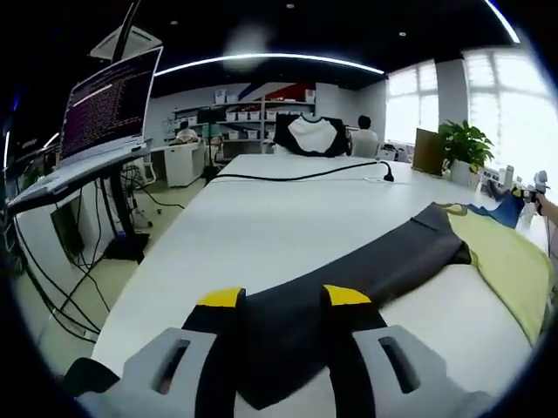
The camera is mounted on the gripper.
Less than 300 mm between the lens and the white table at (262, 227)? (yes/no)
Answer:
yes
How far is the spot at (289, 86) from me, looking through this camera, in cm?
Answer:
448.6
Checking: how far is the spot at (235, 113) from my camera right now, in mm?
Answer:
4503
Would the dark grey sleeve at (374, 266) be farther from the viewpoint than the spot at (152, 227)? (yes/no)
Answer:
no
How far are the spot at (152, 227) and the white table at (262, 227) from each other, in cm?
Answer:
197.0
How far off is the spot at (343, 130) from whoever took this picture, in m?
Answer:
1.092
